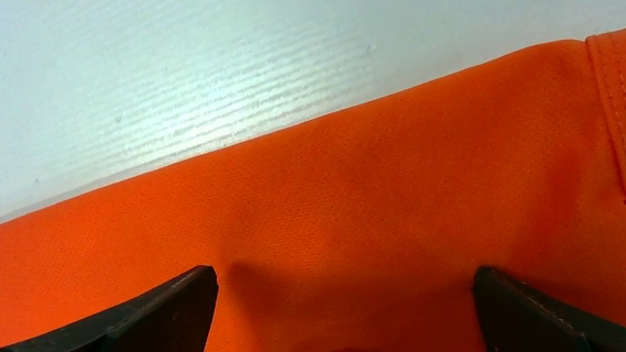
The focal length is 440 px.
The gripper's remaining advance to be level with the orange cloth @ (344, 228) is 0.6 centimeters.
